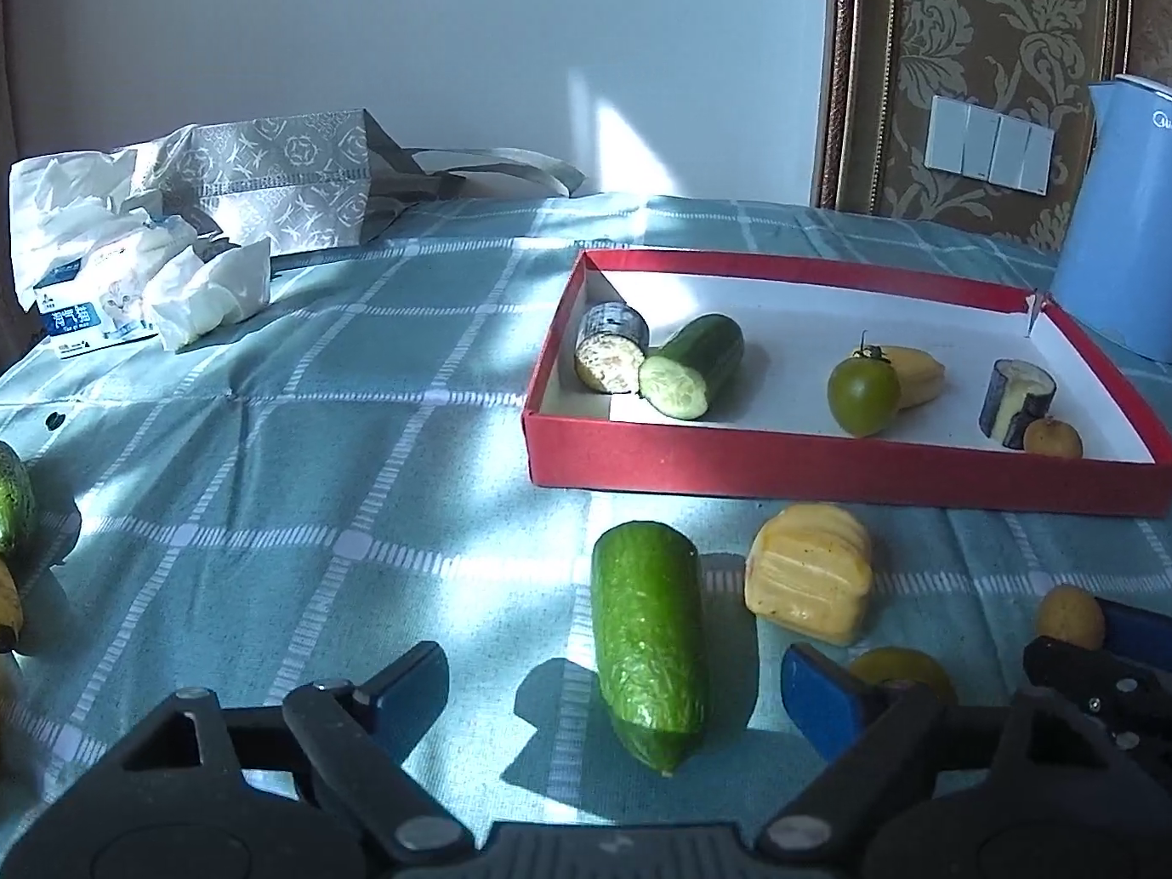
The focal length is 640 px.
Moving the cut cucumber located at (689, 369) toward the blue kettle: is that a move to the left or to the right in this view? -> Right
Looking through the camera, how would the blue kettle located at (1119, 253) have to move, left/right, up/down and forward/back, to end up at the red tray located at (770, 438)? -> Left: 357 millimetres, then down: 177 millimetres, then back: 143 millimetres
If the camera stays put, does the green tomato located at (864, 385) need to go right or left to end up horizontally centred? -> Left
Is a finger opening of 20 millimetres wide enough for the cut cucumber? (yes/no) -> No
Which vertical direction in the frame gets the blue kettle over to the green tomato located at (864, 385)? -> Down
